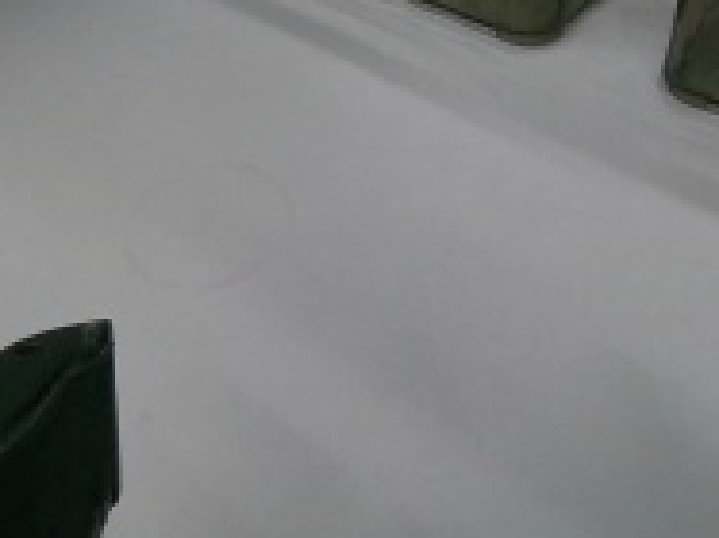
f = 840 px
Need the camera-distance difference: pixel x=401, y=228 minus pixel x=290, y=478. Use millimetres. Return JSON.
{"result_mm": 38}
Judging from the image, how far is pixel x=290, y=478 from pixel x=632, y=493 (millimetres)? Return JSON.
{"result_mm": 59}
what depth is pixel x=428, y=459 at
Use millimetres. Return JSON.
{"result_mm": 148}
which is deeper pixel x=717, y=32 or pixel x=317, y=501
Return JSON.
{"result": "pixel x=717, y=32"}
